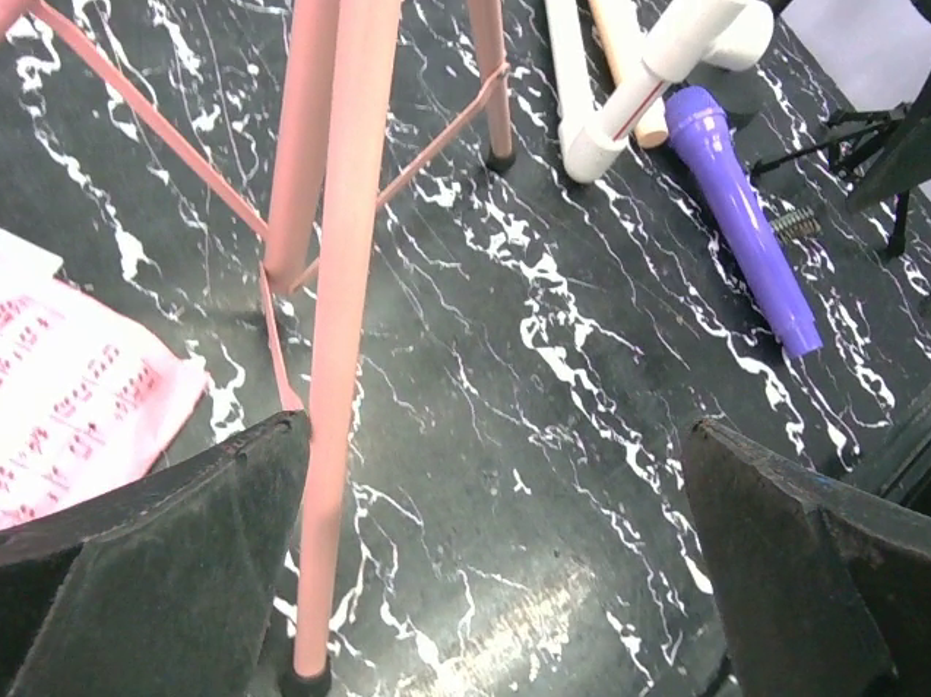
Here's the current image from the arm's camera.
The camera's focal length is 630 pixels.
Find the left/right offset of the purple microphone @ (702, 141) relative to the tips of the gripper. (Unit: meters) right by 0.161 m
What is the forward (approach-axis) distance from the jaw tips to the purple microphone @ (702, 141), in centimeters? approximately 36.9 cm
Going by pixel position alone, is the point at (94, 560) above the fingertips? no
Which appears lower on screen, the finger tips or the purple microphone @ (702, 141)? the finger tips
